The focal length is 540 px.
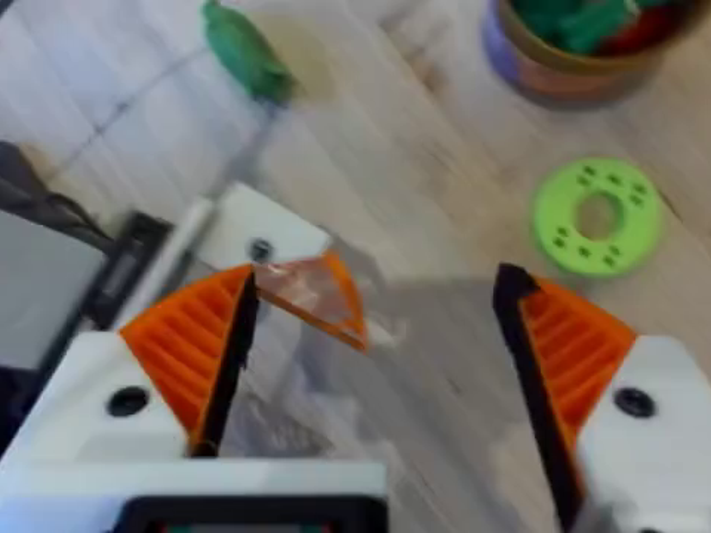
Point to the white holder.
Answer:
[255, 231]

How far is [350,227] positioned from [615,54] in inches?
8.64

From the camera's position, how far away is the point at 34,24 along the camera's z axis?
1.481 ft

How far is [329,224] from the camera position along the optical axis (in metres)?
0.425

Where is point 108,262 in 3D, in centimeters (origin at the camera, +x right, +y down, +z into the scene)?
(-10.6, -0.2, 23.7)

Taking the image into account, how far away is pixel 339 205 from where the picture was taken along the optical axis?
42.5cm

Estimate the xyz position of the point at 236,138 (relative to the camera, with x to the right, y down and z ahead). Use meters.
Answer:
(-0.095, -0.102, 0.433)

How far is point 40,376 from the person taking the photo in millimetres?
235

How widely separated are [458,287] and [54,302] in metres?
0.278

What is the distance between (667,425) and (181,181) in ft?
1.319

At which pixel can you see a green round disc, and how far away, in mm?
(597, 218), 398 mm

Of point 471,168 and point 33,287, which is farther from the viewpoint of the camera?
point 471,168

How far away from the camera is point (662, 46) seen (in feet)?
1.069

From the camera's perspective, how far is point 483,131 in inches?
16.30

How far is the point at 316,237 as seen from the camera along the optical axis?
9.87 inches

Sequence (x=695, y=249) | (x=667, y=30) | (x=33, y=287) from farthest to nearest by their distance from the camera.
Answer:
(x=695, y=249)
(x=667, y=30)
(x=33, y=287)

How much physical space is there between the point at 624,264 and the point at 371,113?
0.720ft

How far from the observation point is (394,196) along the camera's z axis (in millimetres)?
420

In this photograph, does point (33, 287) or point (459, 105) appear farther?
point (459, 105)
